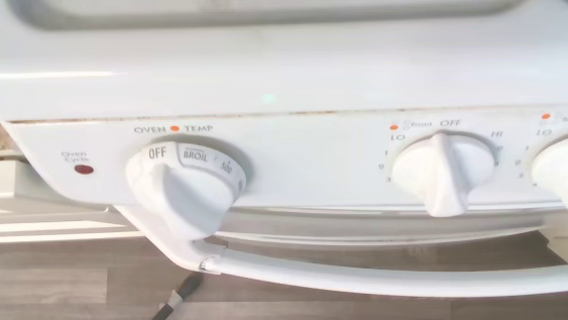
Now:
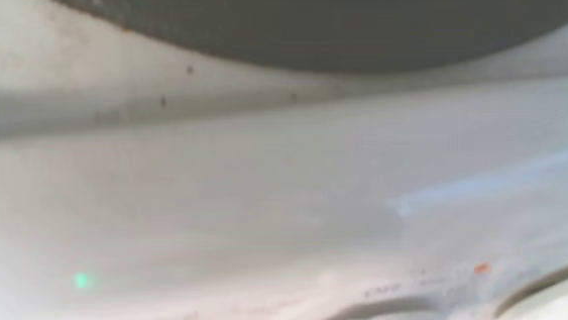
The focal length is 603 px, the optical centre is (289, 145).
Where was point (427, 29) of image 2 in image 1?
out of view
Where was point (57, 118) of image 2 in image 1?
out of view
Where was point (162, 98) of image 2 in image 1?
out of view
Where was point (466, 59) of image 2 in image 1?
out of view
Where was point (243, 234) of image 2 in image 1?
out of view
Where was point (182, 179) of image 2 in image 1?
out of view
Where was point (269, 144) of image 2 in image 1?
out of view
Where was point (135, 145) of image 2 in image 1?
out of view
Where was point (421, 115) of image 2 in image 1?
out of view
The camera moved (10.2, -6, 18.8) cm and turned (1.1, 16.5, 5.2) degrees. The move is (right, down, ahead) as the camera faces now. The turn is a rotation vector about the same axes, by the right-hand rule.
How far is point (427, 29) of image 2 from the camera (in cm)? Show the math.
Match in image 1: out of view, so can't triangulate
Depth by eye ~ 12.7 cm
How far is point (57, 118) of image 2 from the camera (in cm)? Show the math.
Match in image 1: out of view, so can't triangulate
Depth by eye ~ 11.2 cm
